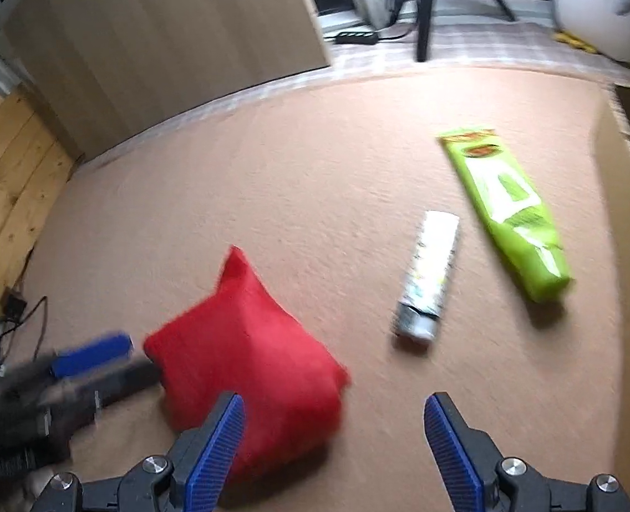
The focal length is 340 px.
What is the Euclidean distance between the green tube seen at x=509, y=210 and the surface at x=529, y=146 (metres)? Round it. I get 0.08 metres.
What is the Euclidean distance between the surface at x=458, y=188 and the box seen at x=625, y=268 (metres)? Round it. I get 0.12 metres.
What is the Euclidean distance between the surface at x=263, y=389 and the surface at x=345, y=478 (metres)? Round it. I get 0.07 metres.
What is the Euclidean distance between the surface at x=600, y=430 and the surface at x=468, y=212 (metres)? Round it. I get 0.15 metres.
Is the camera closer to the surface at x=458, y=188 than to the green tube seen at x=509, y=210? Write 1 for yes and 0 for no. 0
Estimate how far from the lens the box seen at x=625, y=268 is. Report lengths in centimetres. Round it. Its depth is about 13 centimetres.
